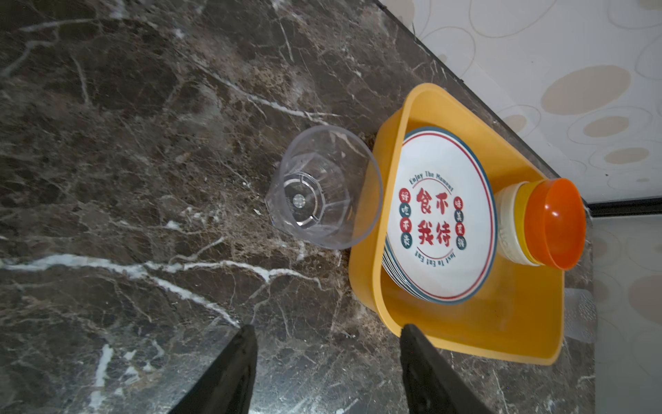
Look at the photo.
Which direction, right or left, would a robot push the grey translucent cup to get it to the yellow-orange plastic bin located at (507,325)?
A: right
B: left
A

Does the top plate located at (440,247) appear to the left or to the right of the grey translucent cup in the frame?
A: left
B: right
B

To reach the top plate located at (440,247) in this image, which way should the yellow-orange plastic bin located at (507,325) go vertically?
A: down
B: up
B

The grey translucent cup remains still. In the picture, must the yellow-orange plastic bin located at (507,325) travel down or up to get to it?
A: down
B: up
B

